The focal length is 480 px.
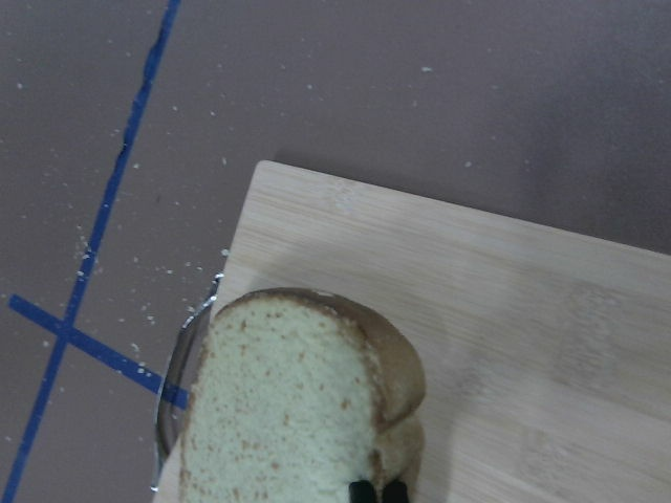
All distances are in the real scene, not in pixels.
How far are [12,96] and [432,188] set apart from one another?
318mm

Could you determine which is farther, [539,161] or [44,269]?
[44,269]

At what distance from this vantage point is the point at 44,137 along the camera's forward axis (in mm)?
330

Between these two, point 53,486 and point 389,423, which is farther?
point 53,486

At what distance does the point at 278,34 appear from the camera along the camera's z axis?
0.27 meters

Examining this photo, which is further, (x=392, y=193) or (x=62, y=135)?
(x=62, y=135)

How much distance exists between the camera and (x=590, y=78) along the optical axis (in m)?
0.20

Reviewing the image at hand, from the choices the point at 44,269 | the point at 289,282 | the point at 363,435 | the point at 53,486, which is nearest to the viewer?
the point at 363,435

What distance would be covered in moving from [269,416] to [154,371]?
0.13m

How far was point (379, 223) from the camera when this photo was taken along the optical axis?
0.701 ft

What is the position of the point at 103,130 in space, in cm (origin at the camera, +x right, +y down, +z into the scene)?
(-14.9, -7.6, 30.9)

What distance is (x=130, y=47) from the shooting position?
12.20 inches

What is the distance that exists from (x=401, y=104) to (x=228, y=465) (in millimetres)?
175

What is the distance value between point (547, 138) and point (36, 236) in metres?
0.31

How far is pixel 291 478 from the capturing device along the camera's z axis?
162 mm

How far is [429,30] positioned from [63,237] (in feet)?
0.83

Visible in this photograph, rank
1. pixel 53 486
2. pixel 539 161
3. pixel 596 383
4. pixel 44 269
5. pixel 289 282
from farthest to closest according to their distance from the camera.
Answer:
1. pixel 44 269
2. pixel 53 486
3. pixel 289 282
4. pixel 539 161
5. pixel 596 383

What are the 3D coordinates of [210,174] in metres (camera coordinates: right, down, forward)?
(-0.071, -0.042, 0.273)

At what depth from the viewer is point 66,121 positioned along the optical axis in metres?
0.32

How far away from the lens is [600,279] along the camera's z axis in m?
0.18

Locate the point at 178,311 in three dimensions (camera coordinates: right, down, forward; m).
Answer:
(-0.087, 0.034, 0.268)

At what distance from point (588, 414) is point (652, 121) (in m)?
0.12

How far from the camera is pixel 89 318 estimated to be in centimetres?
29.2
